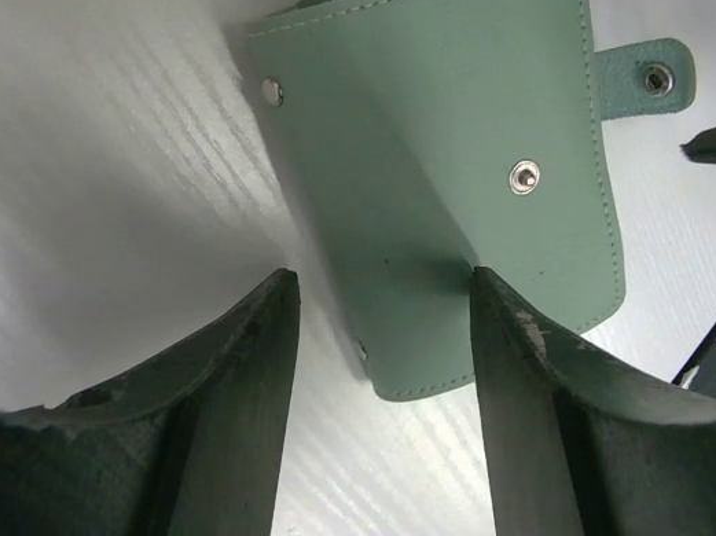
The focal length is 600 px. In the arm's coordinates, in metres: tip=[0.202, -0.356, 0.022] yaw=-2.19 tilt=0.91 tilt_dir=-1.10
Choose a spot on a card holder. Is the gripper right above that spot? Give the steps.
Card holder: at (444, 193)
Where the gripper would land: (382, 282)
Error right in the picture ≈ 0.011 m
Error up in the picture ≈ 0.023 m
Picture right, in the arm's axes = (cos(yaw), sin(yaw)) = (cos(-2.19), sin(-2.19)) = (-0.580, -0.814)
Picture up, in the arm's axes = (-sin(yaw), cos(yaw)) = (0.814, -0.580)
Move = error right * picture right + error up * picture up = 0.011 * (-0.580, -0.814) + 0.023 * (0.814, -0.580) = (0.012, -0.022) m
New position = tip + move = (0.202, -0.356) + (0.012, -0.022) = (0.214, -0.378) m
Length of the move = sqrt(0.012^2 + (-0.022)^2) = 0.025 m
Lined up (within 0.02 m)? 0.025 >= 0.02, so no
